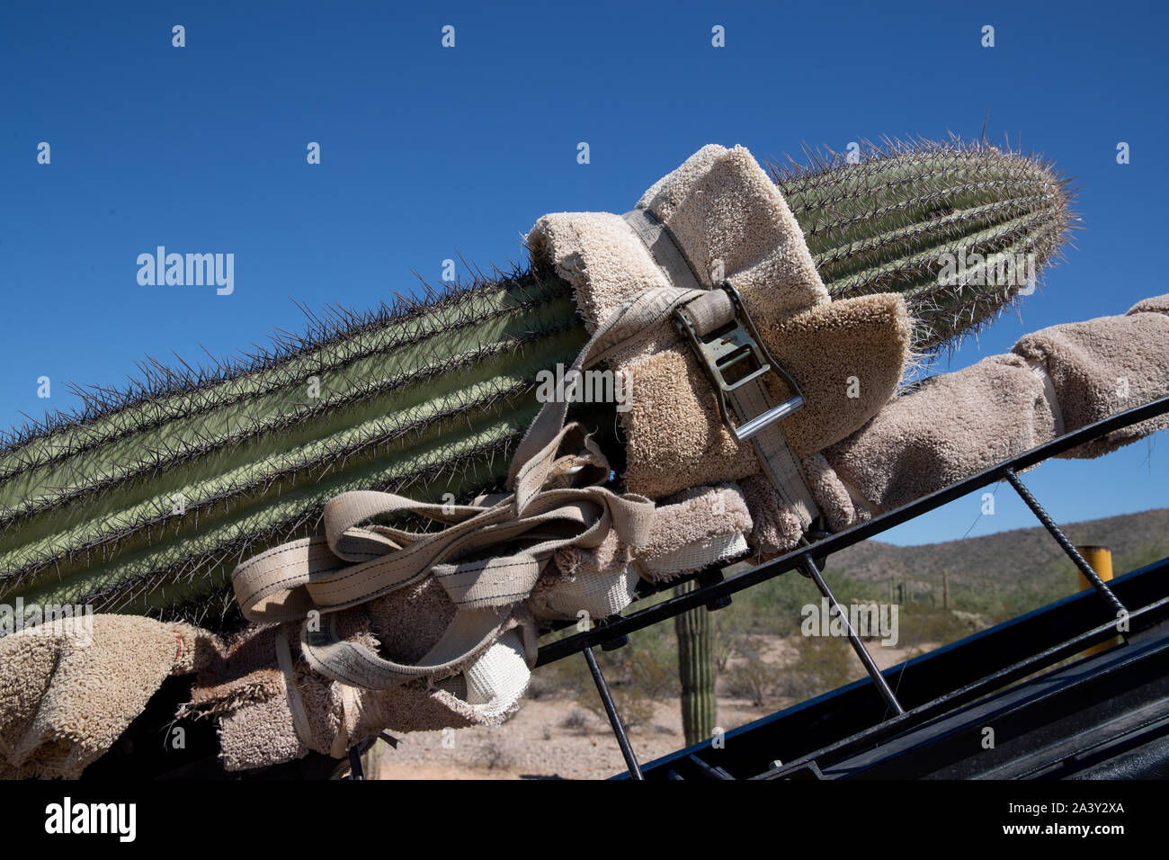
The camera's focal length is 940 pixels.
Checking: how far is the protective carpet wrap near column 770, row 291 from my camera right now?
101.2 cm.
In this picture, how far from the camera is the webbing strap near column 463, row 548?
97.9 cm.
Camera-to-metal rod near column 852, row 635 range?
97.4 cm.
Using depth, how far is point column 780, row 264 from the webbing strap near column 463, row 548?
44.9 cm.
